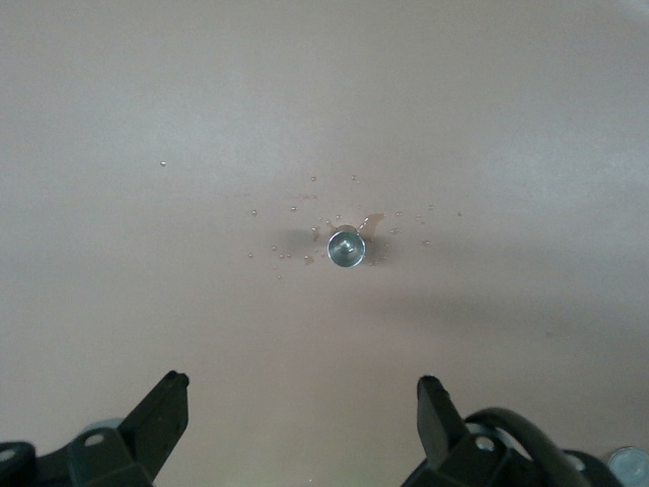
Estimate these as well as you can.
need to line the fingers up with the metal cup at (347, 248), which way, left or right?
right
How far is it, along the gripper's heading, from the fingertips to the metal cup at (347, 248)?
~35.5 cm
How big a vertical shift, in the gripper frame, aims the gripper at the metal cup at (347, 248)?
up by 3.1 cm
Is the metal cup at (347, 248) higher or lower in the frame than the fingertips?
higher
